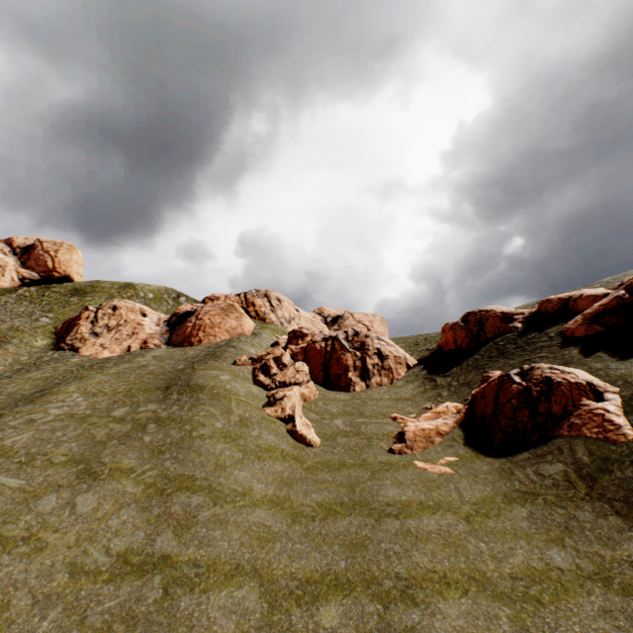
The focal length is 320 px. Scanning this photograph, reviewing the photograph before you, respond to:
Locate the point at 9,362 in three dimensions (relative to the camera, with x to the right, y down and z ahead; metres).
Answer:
(-29.08, 4.35, 29.97)

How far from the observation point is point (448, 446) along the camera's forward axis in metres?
15.7

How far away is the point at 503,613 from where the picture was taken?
24.8 feet

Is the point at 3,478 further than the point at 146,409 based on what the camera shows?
No

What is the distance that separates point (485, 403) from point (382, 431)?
19.1ft

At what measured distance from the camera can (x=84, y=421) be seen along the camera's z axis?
17.2m

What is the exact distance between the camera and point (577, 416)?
13.5 meters

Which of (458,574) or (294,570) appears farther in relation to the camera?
(294,570)

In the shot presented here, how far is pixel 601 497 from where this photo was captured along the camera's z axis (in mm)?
10250

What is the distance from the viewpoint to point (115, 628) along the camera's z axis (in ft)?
26.2

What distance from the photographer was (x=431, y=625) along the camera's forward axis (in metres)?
7.40

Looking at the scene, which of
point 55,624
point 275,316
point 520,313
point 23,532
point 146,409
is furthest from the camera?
point 275,316

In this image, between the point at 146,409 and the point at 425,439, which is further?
the point at 146,409

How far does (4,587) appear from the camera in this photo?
8.80 meters

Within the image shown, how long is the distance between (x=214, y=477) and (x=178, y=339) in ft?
76.1

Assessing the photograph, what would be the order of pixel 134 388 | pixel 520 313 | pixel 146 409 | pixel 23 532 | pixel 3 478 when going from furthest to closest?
pixel 520 313
pixel 134 388
pixel 146 409
pixel 3 478
pixel 23 532

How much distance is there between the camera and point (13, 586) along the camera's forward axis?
8875mm

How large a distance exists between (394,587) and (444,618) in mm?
1361

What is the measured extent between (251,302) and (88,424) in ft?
140

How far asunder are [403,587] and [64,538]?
10786 millimetres

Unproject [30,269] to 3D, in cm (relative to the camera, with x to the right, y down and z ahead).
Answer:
(-5340, -876, 5903)

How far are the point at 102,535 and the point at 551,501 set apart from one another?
1523cm

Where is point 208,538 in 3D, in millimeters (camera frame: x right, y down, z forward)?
(-3617, 7416, 10570)
